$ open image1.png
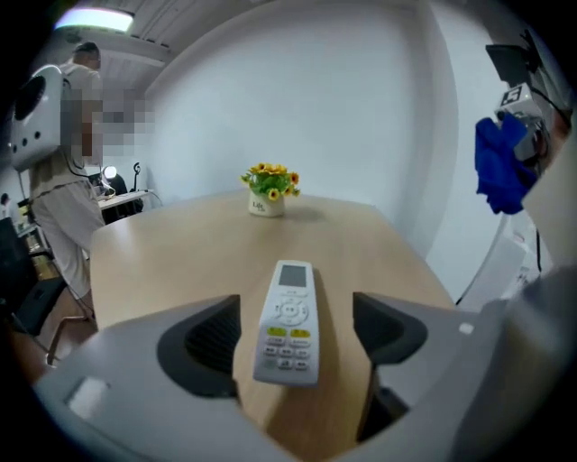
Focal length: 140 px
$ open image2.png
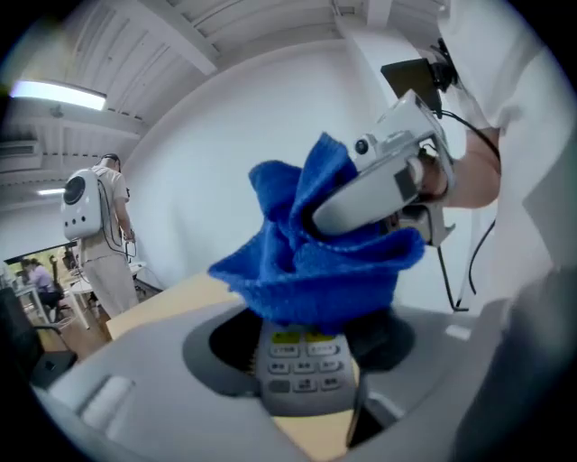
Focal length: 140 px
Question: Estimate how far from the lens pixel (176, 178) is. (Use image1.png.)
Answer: 132.8 cm

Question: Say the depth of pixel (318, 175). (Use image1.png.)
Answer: 83.8 cm

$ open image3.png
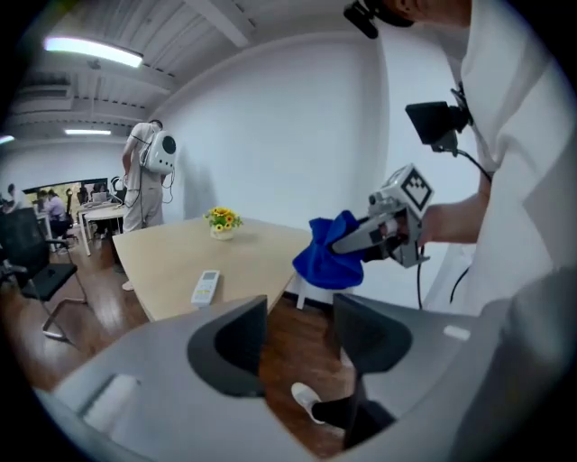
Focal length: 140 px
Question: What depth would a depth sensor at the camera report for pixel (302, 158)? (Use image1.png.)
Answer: 83.0 cm

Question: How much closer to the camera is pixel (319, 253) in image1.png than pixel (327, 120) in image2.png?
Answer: 52.4 cm

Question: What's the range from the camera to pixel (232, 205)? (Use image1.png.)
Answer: 52.3 cm

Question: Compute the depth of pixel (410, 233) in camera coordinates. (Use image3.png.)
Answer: 16.9 cm

